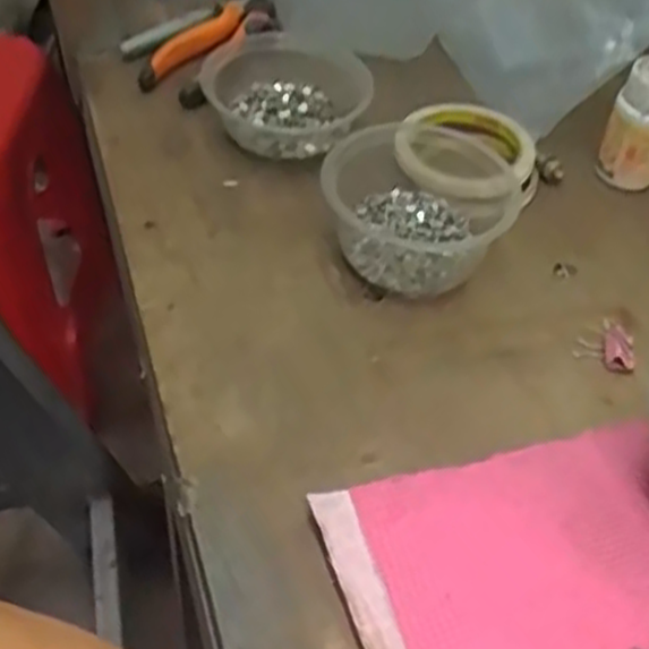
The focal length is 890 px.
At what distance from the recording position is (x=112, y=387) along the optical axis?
124.3cm

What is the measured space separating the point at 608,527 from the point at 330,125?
322 mm

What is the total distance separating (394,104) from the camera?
674 mm

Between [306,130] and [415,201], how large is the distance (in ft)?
0.300

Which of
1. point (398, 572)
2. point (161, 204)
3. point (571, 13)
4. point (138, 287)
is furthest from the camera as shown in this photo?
point (571, 13)

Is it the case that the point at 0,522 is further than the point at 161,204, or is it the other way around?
the point at 0,522

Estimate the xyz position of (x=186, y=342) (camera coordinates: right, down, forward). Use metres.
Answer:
(-0.078, 0.010, 0.507)

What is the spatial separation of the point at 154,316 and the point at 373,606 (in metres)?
0.215

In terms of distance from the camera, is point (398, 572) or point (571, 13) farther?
point (571, 13)

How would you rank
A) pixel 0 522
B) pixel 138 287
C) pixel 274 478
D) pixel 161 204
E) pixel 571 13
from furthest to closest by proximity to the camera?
pixel 0 522 → pixel 571 13 → pixel 161 204 → pixel 138 287 → pixel 274 478

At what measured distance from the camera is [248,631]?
0.399m

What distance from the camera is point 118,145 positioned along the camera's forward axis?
0.633 m

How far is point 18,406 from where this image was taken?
106.1 cm

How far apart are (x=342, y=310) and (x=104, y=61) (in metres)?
0.282

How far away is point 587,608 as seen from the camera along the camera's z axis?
15.77 inches

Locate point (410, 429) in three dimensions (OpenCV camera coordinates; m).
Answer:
(0.046, 0.056, 0.475)

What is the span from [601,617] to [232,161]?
0.379 m

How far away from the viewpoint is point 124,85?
25.74 inches

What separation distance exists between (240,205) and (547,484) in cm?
26.8

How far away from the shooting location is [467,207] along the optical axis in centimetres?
56.8

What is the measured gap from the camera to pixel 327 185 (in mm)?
536

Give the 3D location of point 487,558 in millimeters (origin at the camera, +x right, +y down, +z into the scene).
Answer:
(76, 109, 413)
